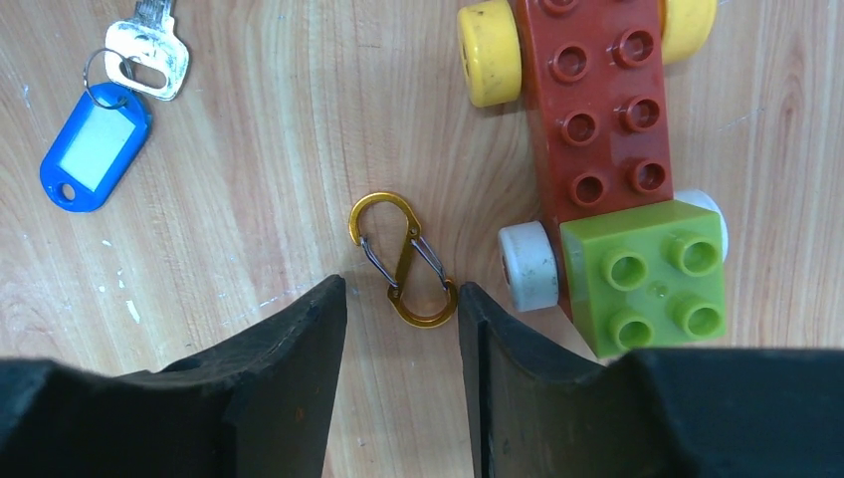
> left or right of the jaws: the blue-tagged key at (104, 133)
left
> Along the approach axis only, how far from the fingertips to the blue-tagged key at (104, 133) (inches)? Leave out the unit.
1.3
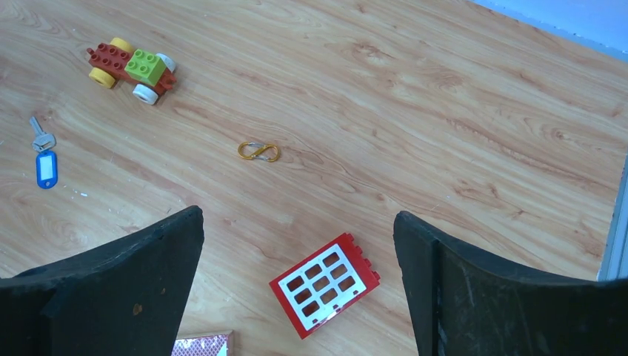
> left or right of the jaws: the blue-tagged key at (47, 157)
left
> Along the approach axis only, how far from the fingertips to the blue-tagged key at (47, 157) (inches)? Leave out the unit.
7.2
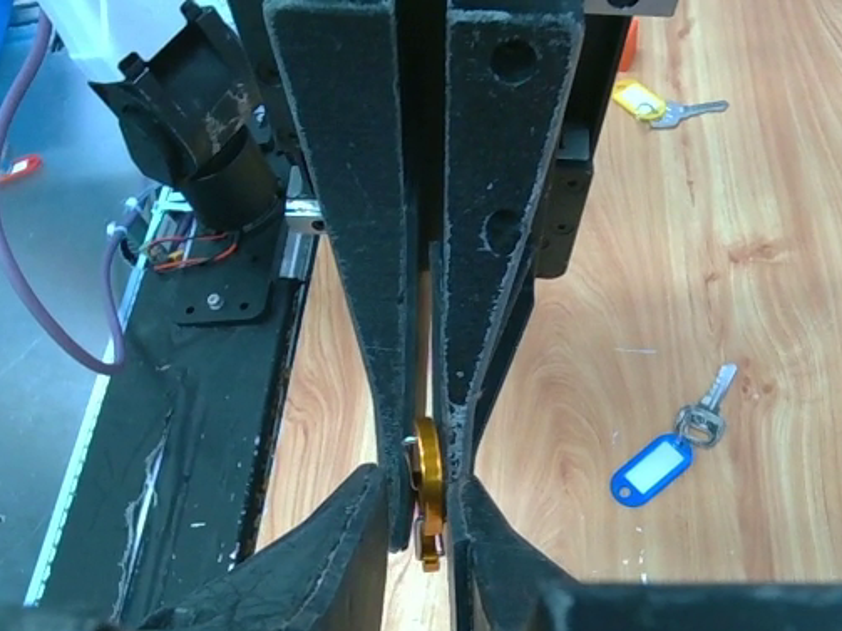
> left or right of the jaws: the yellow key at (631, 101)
right
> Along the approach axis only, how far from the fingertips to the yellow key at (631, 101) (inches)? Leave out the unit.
15.7
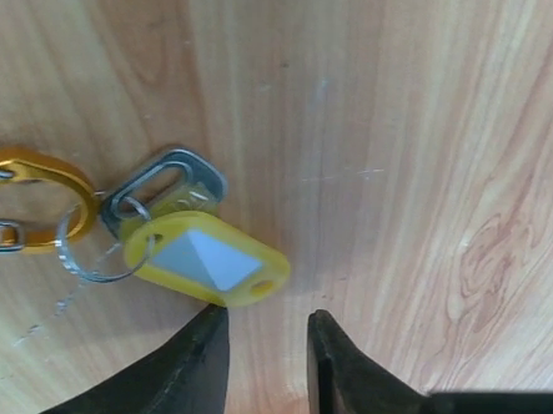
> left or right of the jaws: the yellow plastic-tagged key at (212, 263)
left
